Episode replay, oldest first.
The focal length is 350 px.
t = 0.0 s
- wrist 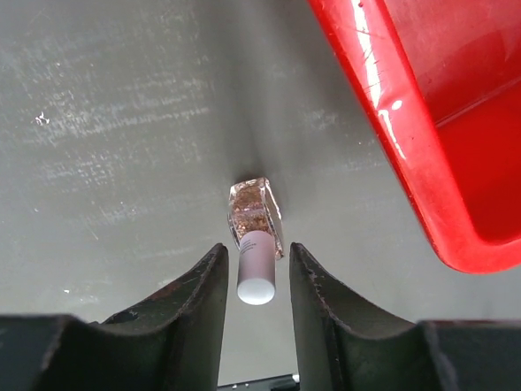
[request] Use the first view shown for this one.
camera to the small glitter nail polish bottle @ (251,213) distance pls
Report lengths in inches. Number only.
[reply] 6.4
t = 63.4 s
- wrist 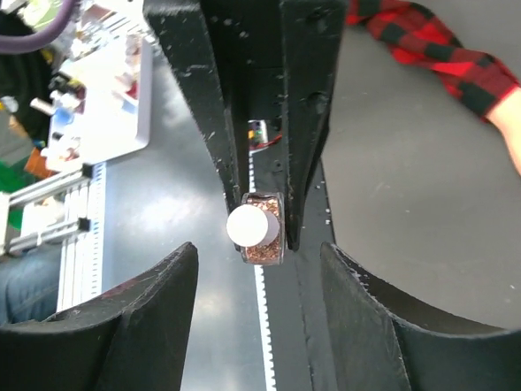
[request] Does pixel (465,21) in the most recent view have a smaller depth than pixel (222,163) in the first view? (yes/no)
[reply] No
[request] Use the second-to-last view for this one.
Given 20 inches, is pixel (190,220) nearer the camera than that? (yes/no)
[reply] Yes
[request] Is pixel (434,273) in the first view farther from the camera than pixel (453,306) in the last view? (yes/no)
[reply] No
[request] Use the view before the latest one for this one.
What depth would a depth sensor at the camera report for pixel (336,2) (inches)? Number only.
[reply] 2.9
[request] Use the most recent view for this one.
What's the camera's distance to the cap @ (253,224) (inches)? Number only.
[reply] 5.0
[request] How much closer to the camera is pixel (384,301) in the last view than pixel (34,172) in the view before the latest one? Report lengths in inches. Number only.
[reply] 3.8
